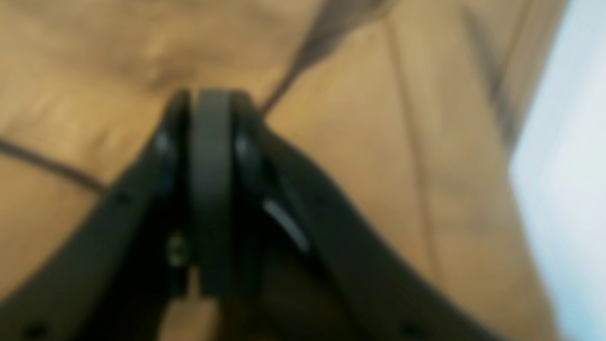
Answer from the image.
- pixel (328, 260) depth (from camera): 7.2 centimetres
- pixel (263, 187)-to-pixel (247, 30) depth gap: 4.8 centimetres
- range pixel (193, 112) to pixel (331, 282): 4.8 centimetres
